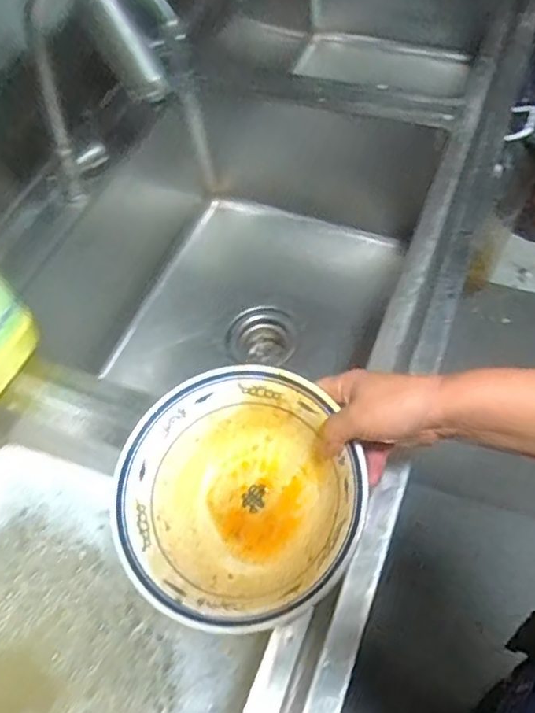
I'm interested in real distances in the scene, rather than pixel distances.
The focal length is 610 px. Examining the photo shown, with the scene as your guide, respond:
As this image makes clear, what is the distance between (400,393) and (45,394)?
0.371 m

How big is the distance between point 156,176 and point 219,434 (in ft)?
1.867

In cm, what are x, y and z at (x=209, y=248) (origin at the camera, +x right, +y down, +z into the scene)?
(-10.1, -19.1, 107.3)

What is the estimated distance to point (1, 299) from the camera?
0.582 metres

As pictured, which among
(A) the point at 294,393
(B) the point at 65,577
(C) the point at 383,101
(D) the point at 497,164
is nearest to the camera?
(A) the point at 294,393

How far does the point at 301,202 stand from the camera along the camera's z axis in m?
1.005

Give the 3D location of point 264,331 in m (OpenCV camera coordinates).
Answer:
(-0.004, -0.041, 0.982)

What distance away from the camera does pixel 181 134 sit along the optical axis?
0.927 metres

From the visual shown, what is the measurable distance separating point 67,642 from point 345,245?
0.690 meters

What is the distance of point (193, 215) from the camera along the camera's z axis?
42.20 inches

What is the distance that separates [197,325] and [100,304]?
6.01 inches

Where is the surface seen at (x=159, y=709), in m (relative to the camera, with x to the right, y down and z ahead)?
(-0.103, 0.336, 0.608)

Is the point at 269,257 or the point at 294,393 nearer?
the point at 294,393

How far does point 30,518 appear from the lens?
71.8cm

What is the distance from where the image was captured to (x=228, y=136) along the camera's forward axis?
937 mm

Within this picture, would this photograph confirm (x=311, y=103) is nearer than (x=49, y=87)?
No

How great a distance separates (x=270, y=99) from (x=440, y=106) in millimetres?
234

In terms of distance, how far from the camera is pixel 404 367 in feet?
2.130

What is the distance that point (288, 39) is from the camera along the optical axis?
4.320 feet

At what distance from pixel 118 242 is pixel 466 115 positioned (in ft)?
1.777

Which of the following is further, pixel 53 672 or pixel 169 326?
pixel 169 326

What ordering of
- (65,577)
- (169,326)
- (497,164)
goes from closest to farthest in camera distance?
(65,577) → (169,326) → (497,164)

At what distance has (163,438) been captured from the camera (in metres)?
0.523
